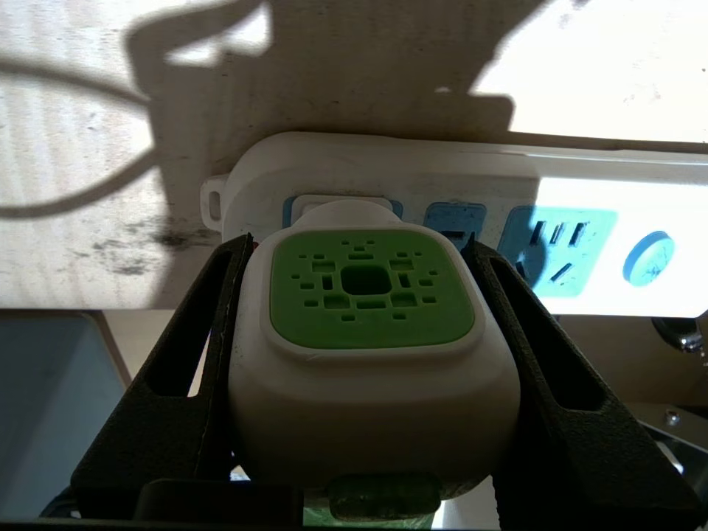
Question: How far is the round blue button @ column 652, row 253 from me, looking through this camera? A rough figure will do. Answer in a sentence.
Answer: The round blue button @ column 652, row 253 has a depth from the camera of 14 centimeters.

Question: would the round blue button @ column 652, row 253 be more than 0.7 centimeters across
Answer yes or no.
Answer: Yes

